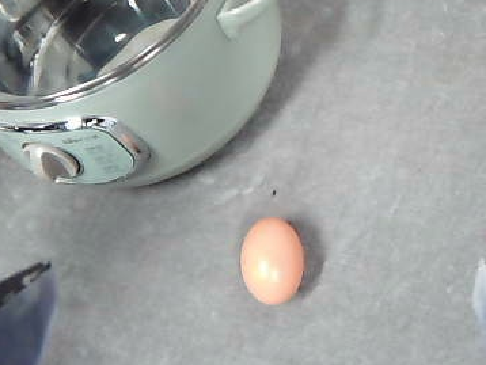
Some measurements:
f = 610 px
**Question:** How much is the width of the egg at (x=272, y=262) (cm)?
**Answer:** 4.4 cm.

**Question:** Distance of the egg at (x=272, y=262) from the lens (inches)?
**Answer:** 15.5 in.

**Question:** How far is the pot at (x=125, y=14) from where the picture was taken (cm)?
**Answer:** 53.0 cm.

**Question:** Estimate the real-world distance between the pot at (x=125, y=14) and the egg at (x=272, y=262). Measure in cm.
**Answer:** 26.8 cm.

